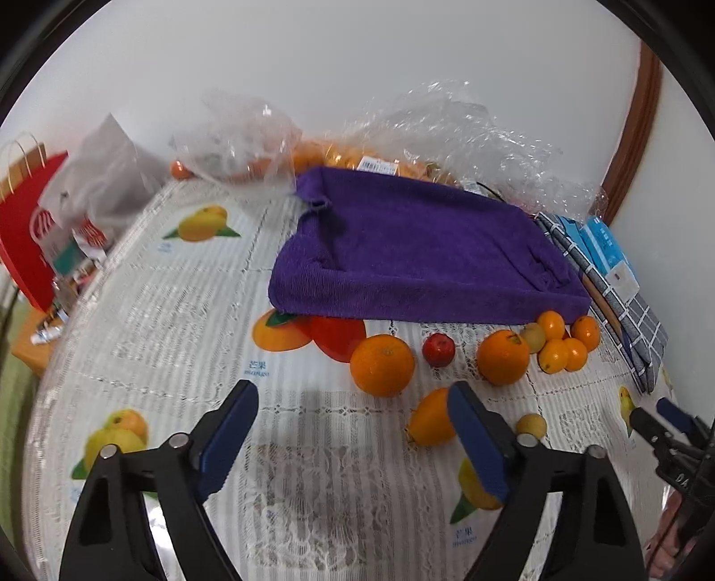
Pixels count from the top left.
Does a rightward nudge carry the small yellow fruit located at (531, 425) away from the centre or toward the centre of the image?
away from the centre
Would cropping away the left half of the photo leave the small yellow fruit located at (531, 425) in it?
yes
